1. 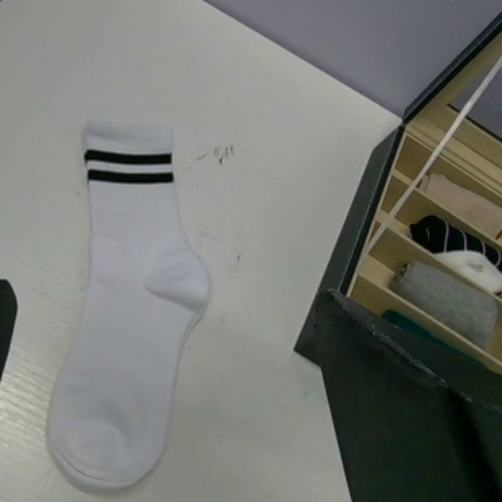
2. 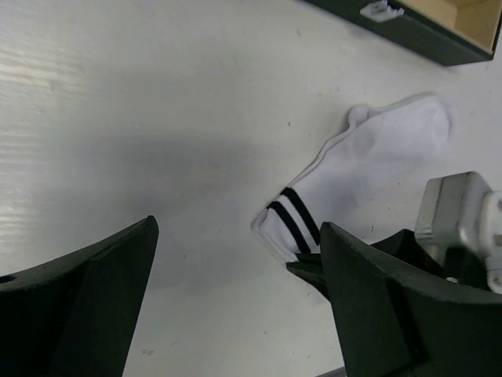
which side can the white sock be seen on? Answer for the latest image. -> right
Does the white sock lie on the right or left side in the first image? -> left
